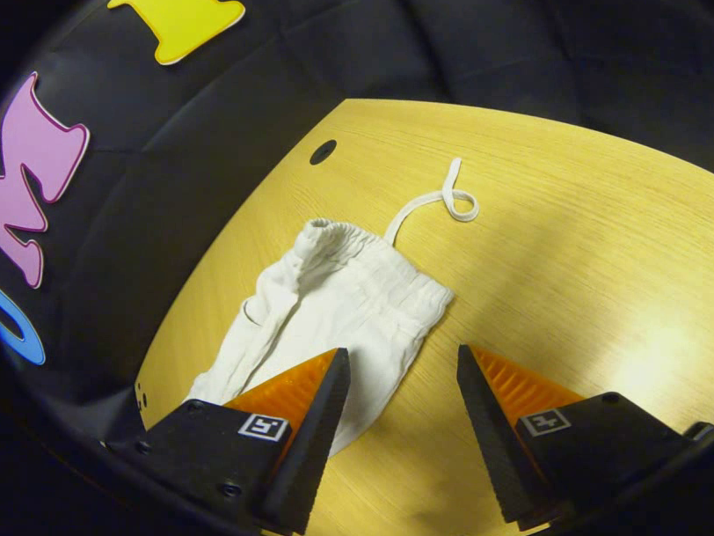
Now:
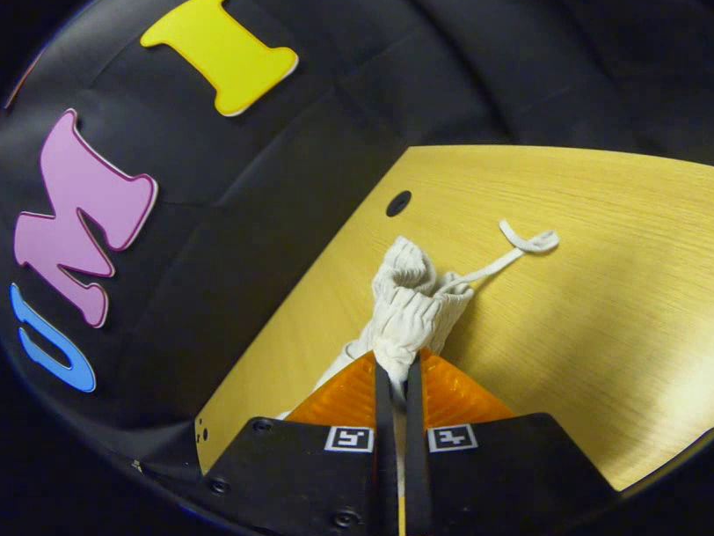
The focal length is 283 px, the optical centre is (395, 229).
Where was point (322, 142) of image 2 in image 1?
[254, 90]
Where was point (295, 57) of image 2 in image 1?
[242, 10]
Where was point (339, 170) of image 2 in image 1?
[269, 119]
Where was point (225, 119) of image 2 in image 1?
[161, 67]
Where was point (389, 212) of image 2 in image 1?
[313, 160]
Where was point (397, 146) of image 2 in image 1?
[333, 98]
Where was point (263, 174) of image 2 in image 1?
[192, 122]
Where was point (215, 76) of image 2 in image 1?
[161, 28]
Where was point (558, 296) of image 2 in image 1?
[458, 254]
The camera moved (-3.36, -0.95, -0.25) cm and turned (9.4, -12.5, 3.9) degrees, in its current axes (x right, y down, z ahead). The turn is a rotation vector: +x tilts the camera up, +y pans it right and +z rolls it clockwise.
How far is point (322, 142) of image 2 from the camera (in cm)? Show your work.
Same point in image 1: (254, 90)
Lens distortion: too large to triangulate
Depth by eye: about 48.8 cm
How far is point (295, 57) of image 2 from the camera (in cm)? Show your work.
Same point in image 1: (242, 10)
Lens distortion: too large to triangulate
Depth by eye: about 38.1 cm
